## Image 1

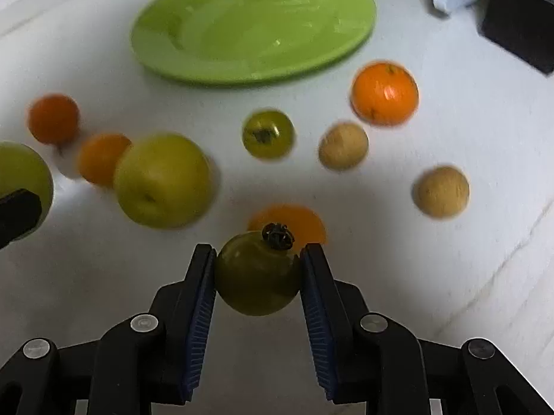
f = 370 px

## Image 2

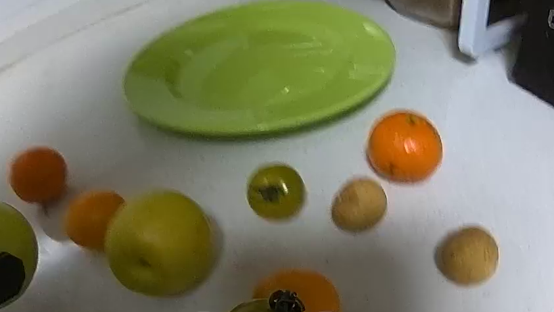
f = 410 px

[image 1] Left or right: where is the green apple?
left
